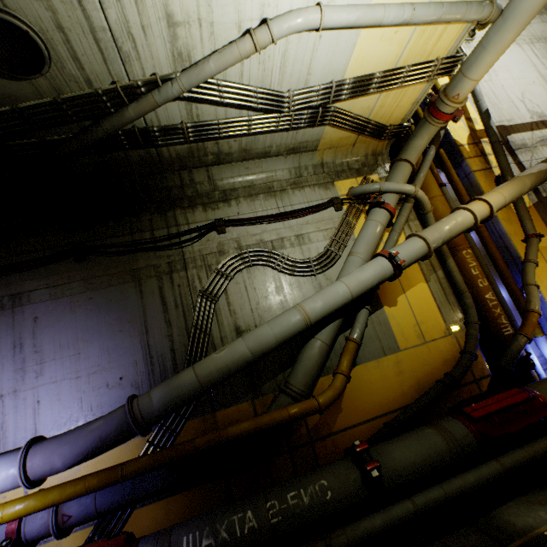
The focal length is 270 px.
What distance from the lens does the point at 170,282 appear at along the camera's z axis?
589 centimetres

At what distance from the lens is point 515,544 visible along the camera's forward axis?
302 cm

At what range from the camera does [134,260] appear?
5945 mm

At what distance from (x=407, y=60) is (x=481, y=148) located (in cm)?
492

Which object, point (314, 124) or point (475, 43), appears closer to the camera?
point (314, 124)

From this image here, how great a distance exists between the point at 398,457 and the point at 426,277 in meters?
4.10

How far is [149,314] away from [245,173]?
4.00 meters

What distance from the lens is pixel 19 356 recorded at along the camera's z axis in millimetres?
5109

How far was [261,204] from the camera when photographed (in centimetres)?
677

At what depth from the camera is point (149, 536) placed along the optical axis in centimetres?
384

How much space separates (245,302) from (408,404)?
4.03 metres

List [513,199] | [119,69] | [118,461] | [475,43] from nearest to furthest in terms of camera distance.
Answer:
[119,69], [118,461], [513,199], [475,43]

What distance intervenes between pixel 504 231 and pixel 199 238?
813 cm

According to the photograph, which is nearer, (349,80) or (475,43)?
(349,80)

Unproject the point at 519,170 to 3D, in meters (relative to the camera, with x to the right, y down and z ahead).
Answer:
(7.41, -3.10, 8.24)

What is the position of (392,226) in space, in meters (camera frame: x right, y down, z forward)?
(2.91, -1.14, 6.68)

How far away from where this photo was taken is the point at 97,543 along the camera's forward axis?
12.6 feet

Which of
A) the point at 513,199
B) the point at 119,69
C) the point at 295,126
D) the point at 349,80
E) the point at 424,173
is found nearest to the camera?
the point at 119,69

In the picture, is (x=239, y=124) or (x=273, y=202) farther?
(x=273, y=202)

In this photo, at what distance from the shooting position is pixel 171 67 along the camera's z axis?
13.7 ft

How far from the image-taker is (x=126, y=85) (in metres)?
4.12

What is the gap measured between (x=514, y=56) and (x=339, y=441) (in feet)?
47.0

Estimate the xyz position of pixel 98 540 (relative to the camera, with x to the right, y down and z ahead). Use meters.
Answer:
(-2.48, 3.79, 3.88)
